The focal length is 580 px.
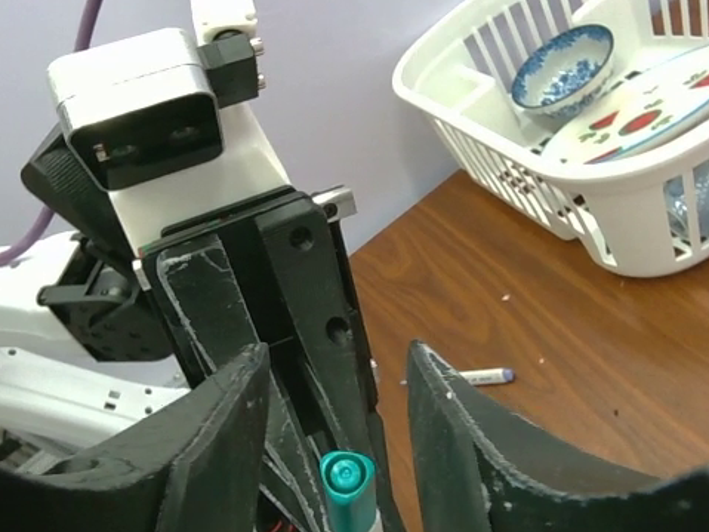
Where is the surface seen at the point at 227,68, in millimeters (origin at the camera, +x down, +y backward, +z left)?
(-57, -169, 37)

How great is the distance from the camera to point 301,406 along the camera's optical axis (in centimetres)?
20.0

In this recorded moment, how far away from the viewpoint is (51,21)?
54.1cm

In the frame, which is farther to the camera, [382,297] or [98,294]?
[382,297]

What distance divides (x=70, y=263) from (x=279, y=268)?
0.621ft

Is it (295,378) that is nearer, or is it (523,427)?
(523,427)

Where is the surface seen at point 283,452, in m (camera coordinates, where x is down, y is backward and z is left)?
(0.058, -0.177, 0.022)

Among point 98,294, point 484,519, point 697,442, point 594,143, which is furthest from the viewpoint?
point 594,143

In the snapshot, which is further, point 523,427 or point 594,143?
point 594,143

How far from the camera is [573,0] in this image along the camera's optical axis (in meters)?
0.708

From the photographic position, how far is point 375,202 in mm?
787

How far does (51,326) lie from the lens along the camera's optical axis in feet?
1.035

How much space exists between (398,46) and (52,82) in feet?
1.989

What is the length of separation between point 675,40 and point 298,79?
43.4 cm

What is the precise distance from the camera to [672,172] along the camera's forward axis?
41.1cm

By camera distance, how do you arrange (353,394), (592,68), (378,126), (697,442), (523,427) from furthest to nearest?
(378,126) → (592,68) → (697,442) → (353,394) → (523,427)

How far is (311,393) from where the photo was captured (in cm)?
19.5

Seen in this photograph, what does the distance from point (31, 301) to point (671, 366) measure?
0.460 metres

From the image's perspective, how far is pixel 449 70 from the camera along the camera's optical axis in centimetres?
71.9

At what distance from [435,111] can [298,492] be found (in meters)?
0.471

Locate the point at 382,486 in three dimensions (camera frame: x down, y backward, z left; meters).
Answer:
(0.069, -0.179, -0.009)

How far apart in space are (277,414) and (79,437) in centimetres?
32.4

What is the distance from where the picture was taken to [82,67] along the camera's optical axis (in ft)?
0.513
